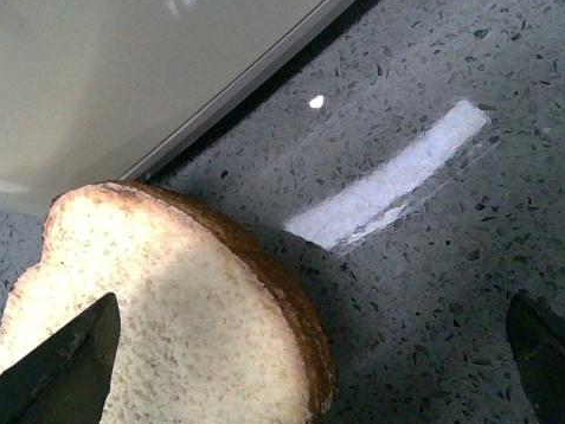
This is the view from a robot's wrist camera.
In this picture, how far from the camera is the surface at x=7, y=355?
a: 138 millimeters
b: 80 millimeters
a: 138 millimeters
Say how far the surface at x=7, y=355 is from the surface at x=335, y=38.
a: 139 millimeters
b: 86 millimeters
a: 139 millimeters
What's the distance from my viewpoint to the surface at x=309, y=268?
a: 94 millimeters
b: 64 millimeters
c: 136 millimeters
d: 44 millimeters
c: 136 millimeters
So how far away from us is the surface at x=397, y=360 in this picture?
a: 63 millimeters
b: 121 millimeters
b: 121 millimeters
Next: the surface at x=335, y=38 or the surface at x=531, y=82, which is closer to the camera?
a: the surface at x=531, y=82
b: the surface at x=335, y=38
a: the surface at x=531, y=82
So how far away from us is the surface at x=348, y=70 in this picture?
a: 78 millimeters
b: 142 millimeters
b: 142 millimeters
